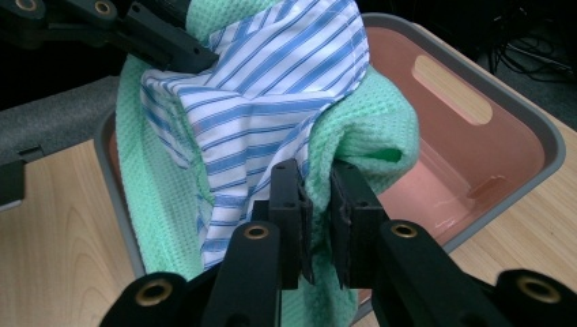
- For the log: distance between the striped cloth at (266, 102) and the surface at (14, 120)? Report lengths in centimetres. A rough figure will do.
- 158 cm or so.
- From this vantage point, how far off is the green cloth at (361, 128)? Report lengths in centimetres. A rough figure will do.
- Maybe 10 cm.
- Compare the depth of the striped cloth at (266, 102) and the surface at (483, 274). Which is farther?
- Farther: the surface at (483, 274)
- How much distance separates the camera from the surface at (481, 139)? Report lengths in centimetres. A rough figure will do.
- 24 cm.
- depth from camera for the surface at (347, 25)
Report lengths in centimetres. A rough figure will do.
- It's about 11 cm away.
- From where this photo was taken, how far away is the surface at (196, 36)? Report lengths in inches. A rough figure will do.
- Maybe 5 in.
